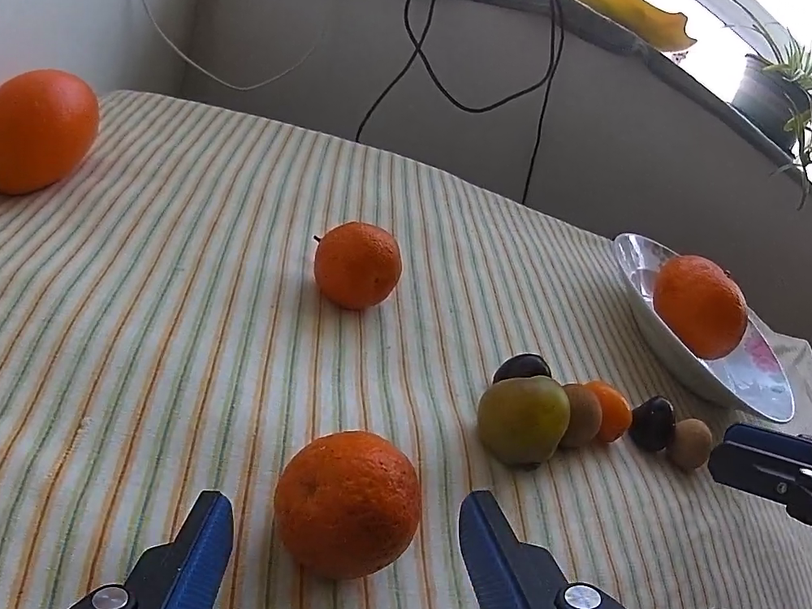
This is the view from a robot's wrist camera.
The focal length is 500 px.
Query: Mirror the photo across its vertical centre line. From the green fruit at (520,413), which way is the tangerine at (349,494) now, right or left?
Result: right
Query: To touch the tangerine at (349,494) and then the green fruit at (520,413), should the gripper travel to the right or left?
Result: right
